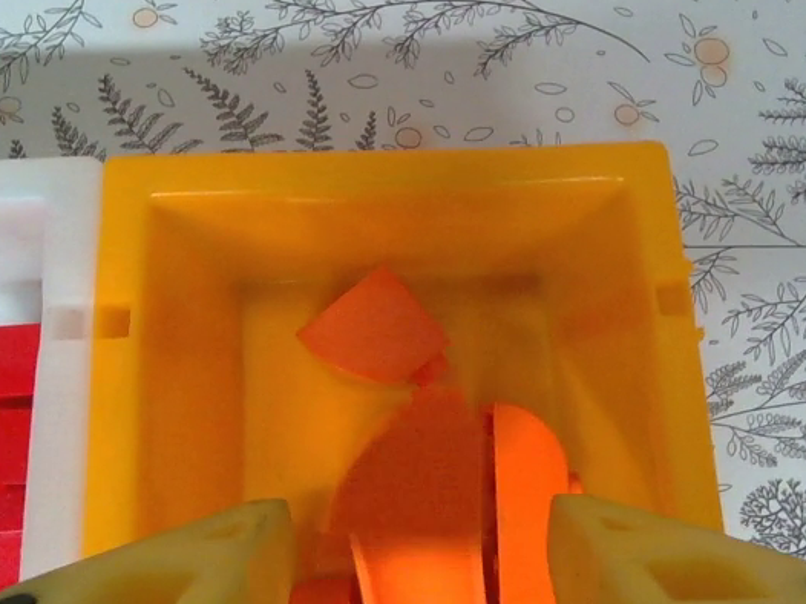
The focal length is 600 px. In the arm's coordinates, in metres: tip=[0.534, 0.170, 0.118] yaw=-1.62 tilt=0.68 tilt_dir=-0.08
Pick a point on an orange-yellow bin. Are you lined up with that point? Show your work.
Orange-yellow bin: at (166, 391)
Where the gripper would land, going straight down: (413, 492)
Gap right in the image ≈ -0.053 m
Gap up in the image ≈ 0.023 m
Image right, in the arm's axes = (cos(yaw), sin(yaw)) = (cos(-1.62), sin(-1.62)) = (-0.049, -0.999)
Image up, in the arm's axes = (-sin(yaw), cos(yaw)) = (0.999, -0.049)
Move = gap right × image right + gap up × image up = -0.053 × (-0.049, -0.999) + 0.023 × (0.999, -0.049) = (0.026, 0.052) m
Goal = tip + move = (0.534, 0.170) + (0.026, 0.052) = (0.560, 0.222) m
Distance to move = √(0.026² + 0.052²) = 0.058 m
Lined up (within 0.02 m)? 0.058 ≥ 0.02, so no
